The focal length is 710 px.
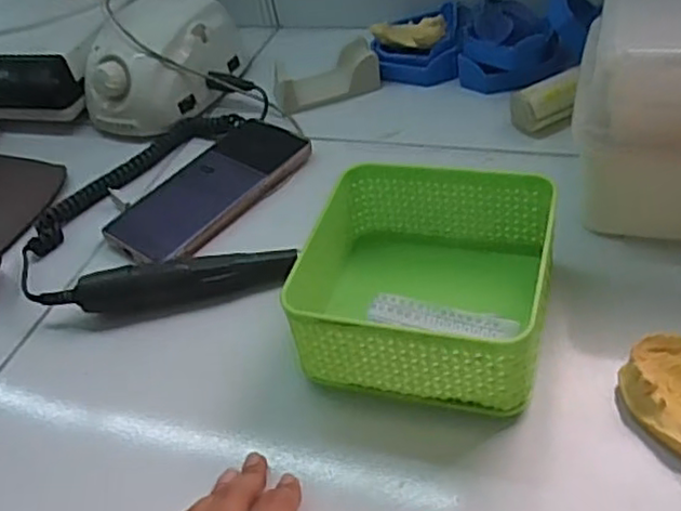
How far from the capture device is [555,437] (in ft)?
1.200

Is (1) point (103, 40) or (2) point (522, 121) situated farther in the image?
(1) point (103, 40)

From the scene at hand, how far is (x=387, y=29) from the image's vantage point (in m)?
0.624

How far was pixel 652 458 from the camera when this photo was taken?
1.133ft

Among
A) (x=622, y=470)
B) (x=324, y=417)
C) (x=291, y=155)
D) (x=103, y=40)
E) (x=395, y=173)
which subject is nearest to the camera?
(x=622, y=470)

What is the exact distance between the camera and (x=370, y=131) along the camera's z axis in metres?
0.581

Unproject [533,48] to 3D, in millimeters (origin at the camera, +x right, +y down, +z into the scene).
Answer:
(154, -165, 569)

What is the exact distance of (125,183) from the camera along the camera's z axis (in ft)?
1.867

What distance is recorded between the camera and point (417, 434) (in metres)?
0.390

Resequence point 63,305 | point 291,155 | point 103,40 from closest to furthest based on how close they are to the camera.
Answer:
point 63,305, point 291,155, point 103,40

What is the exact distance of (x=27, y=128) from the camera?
0.669 meters

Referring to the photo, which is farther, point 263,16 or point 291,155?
point 263,16

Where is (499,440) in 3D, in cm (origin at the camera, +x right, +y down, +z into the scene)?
(8.3, 9.6, 37.3)

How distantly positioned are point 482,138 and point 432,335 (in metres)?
0.255

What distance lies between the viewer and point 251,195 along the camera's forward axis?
0.537 metres

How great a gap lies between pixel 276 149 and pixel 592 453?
0.327m

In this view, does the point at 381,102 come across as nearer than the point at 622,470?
No

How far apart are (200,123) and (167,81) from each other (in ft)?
0.144

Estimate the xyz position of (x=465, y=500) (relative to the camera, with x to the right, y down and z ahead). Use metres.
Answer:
(0.062, 0.121, 0.352)

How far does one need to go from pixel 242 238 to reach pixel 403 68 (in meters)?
0.219

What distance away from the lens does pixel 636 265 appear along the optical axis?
45.1 centimetres

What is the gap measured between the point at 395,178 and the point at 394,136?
13.9 cm

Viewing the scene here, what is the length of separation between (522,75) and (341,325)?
31.3 centimetres
